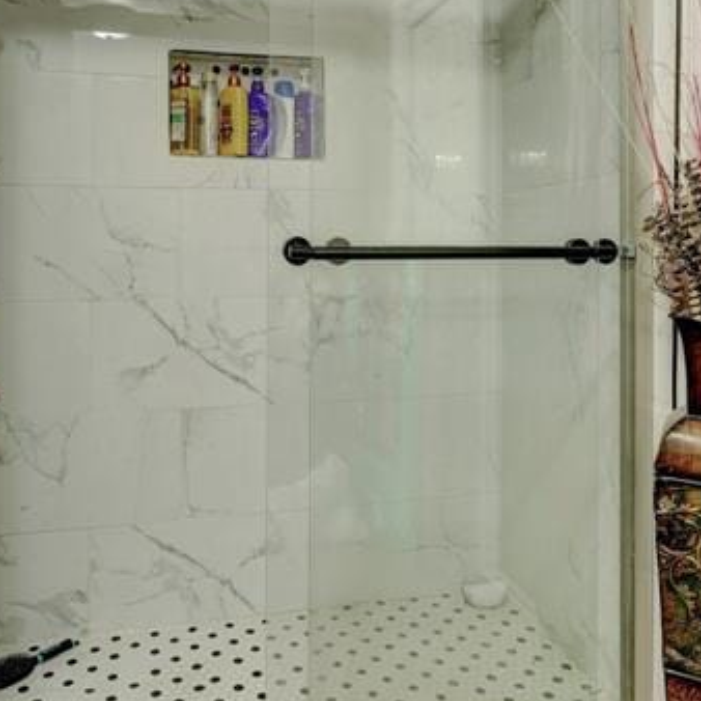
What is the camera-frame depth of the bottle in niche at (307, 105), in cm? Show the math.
Edge pixels: (308, 65), (307, 160)
Actual size across the view ≈ 18.8 cm
Apparent size = √((308 - 307)² + (160 - 65)²) = 95 px
Focal length ≈ 780 px
Depth = focal length · actual size / apparent size = 780 · 18.8 / 95 = 154.4 cm
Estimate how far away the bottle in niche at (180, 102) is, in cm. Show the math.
Edge pixels: (180, 61), (178, 155)
Actual size across the view ≈ 24.5 cm
Apparent size = √((180 - 178)² + (155 - 61)²) = 94 px
Depth = focal length · actual size / apparent size = 780 · 24.5 / 94 = 203.3 cm
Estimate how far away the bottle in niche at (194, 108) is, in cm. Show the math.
Edge pixels: (196, 73), (194, 155)
Actual size across the view ≈ 21.5 cm
Apparent size = √((196 - 194)² + (155 - 73)²) = 82 px
Depth = focal length · actual size / apparent size = 780 · 21.5 / 82 = 204.5 cm
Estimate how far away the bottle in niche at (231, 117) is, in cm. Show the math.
Edge pixels: (235, 65), (231, 157)
Actual size across the view ≈ 23.9 cm
Apparent size = √((235 - 231)² + (157 - 65)²) = 92 px
Depth = focal length · actual size / apparent size = 780 · 23.9 / 92 = 202.6 cm
